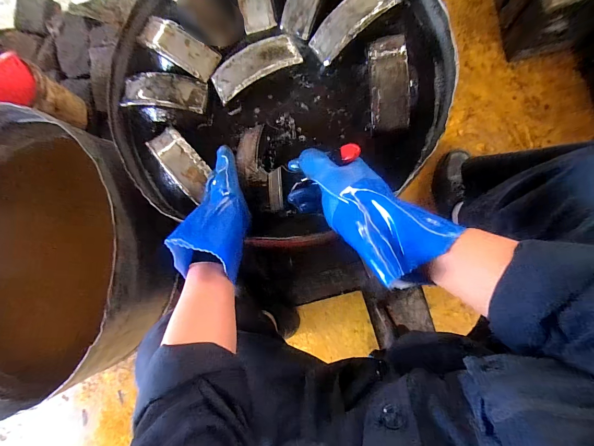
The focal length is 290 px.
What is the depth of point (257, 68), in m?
0.49
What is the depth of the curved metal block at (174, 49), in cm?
52.0
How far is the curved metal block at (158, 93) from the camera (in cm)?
51.3
